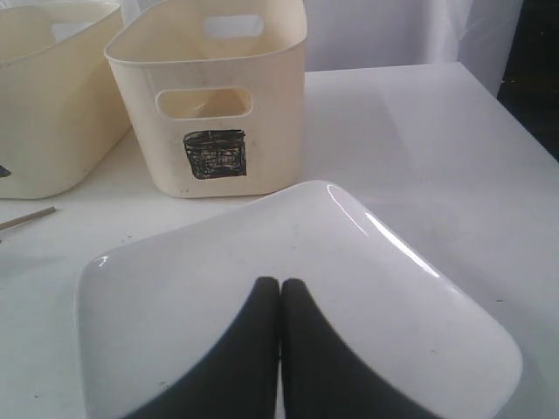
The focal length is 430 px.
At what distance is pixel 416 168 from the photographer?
0.456 m

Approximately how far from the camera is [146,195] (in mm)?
438

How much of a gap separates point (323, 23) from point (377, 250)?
0.478 meters

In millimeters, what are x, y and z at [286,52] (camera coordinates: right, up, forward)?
(6, 102, 316)

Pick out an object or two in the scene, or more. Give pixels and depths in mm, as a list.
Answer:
- large white plate [376, 289]: 321 mm

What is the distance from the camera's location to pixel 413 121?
0.543 meters

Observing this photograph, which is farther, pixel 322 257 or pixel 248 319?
pixel 322 257

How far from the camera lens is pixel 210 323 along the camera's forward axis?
0.304 m

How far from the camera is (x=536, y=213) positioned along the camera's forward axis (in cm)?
38.6

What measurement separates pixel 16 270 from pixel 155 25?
0.280 metres

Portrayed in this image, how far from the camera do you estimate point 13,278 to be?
353 millimetres

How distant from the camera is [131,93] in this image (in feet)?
1.112

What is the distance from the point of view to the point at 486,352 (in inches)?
10.62

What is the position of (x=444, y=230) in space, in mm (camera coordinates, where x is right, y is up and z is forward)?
(143, -34, 373)

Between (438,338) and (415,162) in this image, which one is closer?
(438,338)

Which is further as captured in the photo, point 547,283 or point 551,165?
point 551,165

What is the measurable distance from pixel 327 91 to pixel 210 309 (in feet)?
1.367

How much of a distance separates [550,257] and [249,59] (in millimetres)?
280
